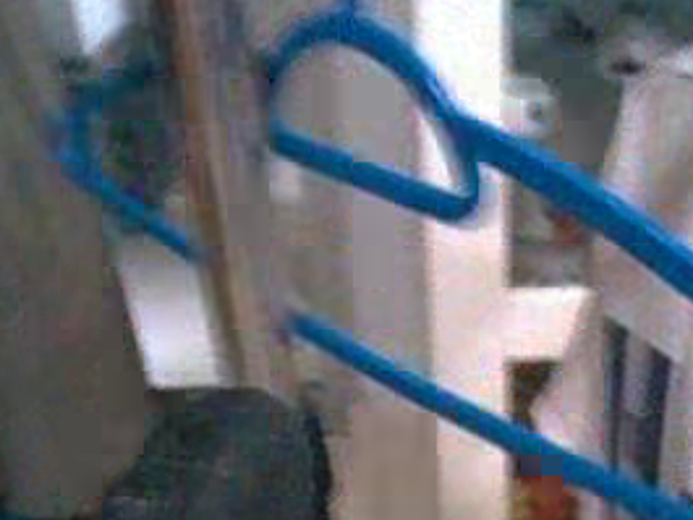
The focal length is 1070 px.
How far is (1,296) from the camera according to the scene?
104.0cm

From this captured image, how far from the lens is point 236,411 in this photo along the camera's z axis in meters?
0.09

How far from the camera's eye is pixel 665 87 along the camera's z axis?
0.38 meters

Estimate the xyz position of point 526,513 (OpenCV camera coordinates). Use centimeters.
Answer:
(16.5, 23.2, 93.3)

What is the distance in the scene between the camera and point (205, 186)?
0.27 m

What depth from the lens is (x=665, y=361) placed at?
1.197ft

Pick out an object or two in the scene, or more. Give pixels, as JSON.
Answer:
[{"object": "blue hanger", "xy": [574, 192]}]

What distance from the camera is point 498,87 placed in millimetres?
742

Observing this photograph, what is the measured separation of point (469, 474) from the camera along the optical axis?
864 mm

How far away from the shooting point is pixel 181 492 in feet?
0.25
